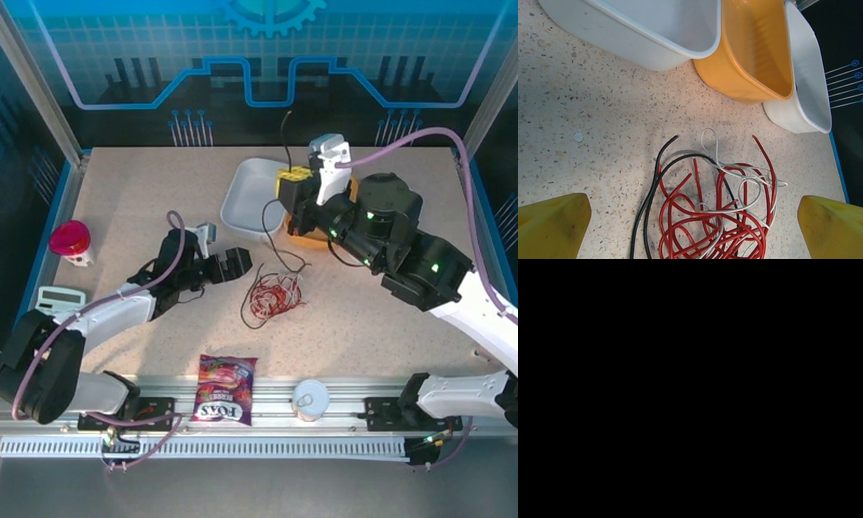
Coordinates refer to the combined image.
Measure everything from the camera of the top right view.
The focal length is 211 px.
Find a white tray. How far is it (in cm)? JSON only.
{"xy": [653, 32], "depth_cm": 15.5}
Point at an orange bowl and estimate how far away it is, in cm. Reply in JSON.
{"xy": [755, 54], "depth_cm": 37.1}
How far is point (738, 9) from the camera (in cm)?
38.1
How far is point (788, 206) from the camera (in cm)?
36.0
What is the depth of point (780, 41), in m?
0.343
